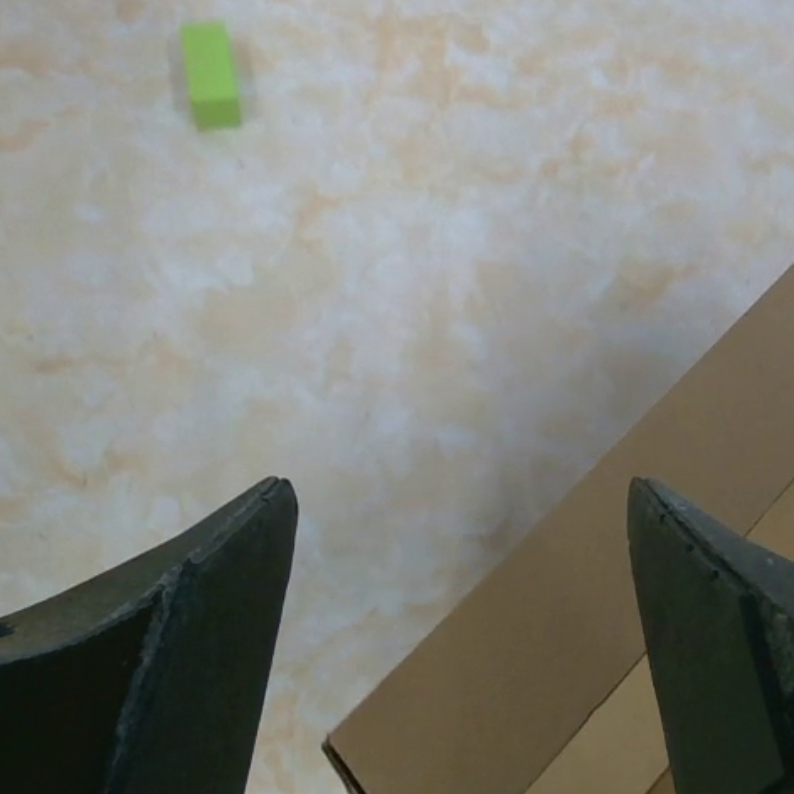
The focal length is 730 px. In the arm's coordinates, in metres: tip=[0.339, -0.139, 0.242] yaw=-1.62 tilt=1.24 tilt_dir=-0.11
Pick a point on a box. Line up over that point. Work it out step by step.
Box: pixel (508, 722)
Spot straight below the gripper: (375, 602)
Error right in the picture ≈ 0.023 m
Error up in the picture ≈ -0.046 m
Picture right, in the arm's axes = (cos(yaw), sin(yaw)) = (cos(-1.62), sin(-1.62)) = (-0.049, -0.999)
Picture up, in the arm's axes = (-sin(yaw), cos(yaw)) = (0.999, -0.049)
Move = error right × picture right + error up × picture up = 0.023 × (-0.049, -0.999) + (-0.046) × (0.999, -0.049) = (-0.047, -0.021) m
New position = tip + move = (0.339, -0.139) + (-0.047, -0.021) = (0.292, -0.160) m
Length of the move = √((-0.047)² + (-0.021)²) = 0.051 m
Lined up already (within 0.02 m)? 0.051 ≥ 0.02, so no
